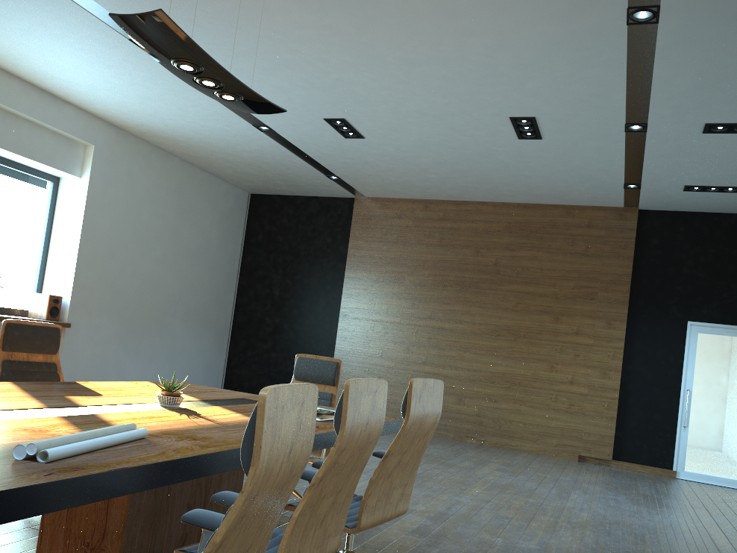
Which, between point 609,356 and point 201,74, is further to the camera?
point 609,356

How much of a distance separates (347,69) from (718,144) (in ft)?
12.5

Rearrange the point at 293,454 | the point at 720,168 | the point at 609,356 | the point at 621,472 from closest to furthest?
the point at 293,454 < the point at 720,168 < the point at 621,472 < the point at 609,356

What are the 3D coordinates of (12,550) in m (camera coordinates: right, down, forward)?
(-1.79, 1.37, 3.25)

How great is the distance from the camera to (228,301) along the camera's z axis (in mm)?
11671

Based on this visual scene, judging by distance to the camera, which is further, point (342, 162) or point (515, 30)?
point (342, 162)

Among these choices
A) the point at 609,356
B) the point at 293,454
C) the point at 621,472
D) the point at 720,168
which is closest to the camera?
the point at 293,454

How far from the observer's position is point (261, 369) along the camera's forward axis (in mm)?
11441

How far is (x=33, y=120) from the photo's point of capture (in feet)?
25.5

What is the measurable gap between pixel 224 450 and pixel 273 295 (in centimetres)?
926

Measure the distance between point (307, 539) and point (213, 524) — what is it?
1.76ft

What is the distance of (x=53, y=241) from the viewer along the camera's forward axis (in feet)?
28.2

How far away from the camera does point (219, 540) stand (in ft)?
4.58

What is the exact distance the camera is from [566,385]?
31.2 ft

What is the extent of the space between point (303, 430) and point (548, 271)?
866cm

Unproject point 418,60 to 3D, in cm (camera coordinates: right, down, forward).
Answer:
(42, -184, 573)

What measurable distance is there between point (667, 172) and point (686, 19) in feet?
11.6

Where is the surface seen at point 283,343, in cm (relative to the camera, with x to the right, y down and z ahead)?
(-146, 116, 1136)

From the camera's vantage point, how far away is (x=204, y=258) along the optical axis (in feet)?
35.9

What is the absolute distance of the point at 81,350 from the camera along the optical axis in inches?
338

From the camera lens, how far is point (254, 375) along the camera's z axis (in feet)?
37.6

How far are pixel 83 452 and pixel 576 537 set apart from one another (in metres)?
4.11

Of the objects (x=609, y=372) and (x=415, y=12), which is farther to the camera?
(x=609, y=372)
